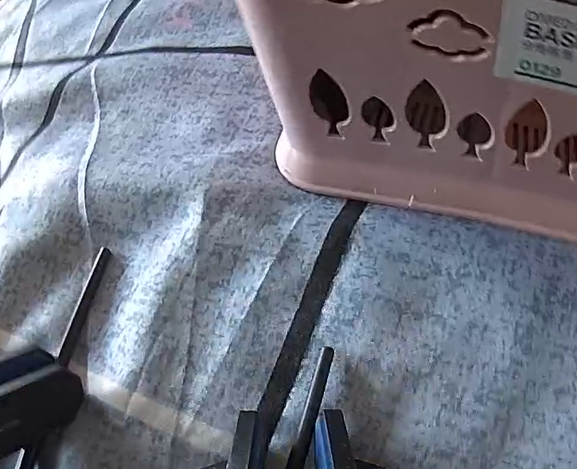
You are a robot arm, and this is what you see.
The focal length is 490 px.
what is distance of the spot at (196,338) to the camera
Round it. It's 14cm away.
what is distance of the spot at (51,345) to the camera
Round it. It's 15cm away.
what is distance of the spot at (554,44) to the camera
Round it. It's 9cm away.
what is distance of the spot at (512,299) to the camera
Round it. It's 13cm away.
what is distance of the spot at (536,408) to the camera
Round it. It's 11cm away.
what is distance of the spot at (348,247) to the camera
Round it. It's 15cm away.
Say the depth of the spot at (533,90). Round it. It's about 10cm away.
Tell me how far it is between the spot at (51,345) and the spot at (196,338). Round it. The distance is about 5cm.
